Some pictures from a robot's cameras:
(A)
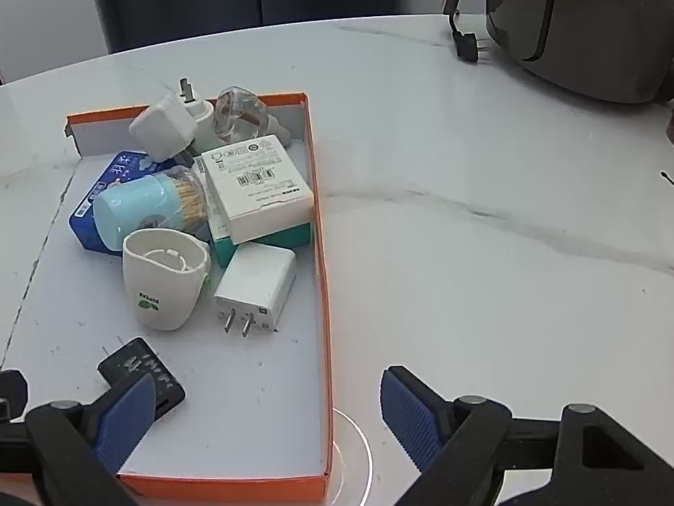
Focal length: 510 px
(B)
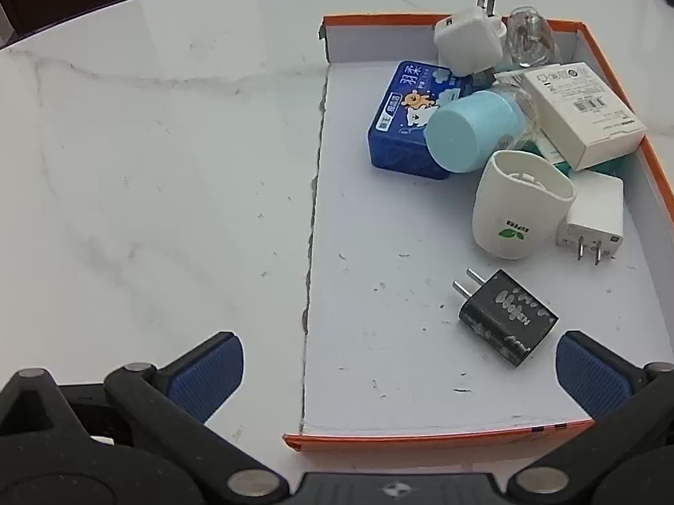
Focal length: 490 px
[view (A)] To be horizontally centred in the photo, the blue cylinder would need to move right.
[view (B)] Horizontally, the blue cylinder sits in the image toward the right.
